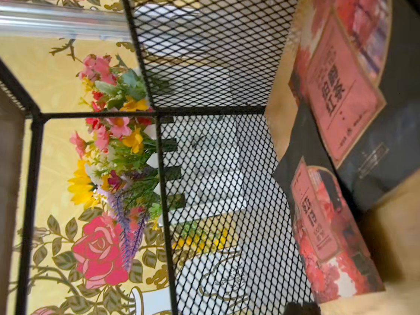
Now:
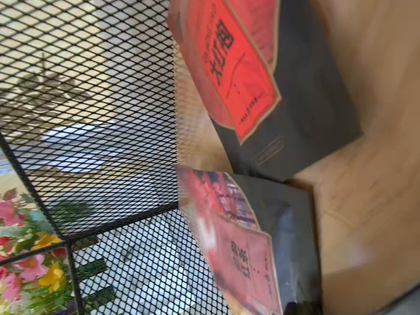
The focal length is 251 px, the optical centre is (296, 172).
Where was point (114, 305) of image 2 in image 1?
[179, 184]
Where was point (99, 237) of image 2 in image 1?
[174, 119]
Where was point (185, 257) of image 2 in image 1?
[246, 163]
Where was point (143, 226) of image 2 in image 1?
[214, 121]
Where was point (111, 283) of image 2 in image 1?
[180, 163]
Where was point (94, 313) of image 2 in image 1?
[161, 185]
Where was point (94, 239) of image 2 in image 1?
[171, 119]
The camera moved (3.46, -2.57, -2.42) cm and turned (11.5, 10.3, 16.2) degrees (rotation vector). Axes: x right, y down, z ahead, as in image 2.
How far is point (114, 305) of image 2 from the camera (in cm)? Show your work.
In image 1: (179, 184)
Lens distortion: small, but non-square pixels can throw off triangulation
Depth by eye ≈ 32.4 cm
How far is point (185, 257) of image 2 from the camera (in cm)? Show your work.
In image 1: (246, 163)
Lens distortion: small, but non-square pixels can throw off triangulation
Depth by eye ≈ 36.5 cm
